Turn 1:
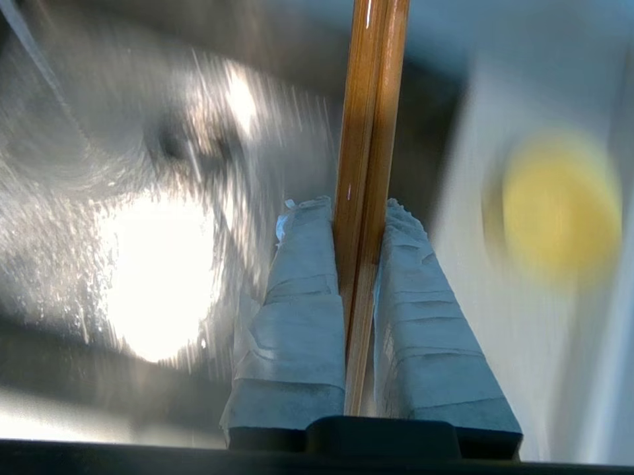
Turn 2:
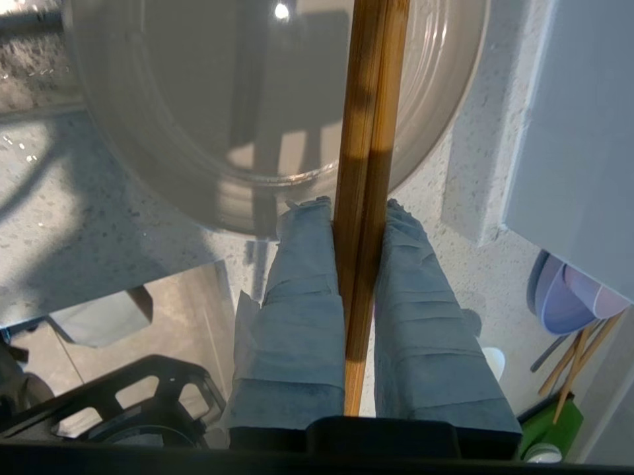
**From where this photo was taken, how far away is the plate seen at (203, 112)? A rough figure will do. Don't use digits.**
eight inches

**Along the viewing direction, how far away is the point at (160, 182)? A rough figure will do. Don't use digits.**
eight inches

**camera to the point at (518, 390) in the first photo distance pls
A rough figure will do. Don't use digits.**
fifteen inches

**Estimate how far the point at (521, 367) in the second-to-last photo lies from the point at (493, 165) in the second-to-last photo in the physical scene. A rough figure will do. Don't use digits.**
seven inches

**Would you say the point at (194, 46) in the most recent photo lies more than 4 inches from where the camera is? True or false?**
true

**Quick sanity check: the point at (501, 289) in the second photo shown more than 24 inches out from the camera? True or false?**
false

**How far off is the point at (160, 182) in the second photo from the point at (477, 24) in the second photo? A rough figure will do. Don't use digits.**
eight inches

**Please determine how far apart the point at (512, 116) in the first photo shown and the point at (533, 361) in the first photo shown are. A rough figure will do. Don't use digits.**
nine inches

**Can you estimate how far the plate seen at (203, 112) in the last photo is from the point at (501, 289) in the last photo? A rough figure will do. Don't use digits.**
fourteen inches

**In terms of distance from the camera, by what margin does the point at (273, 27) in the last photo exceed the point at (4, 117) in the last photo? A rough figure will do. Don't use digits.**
one inch

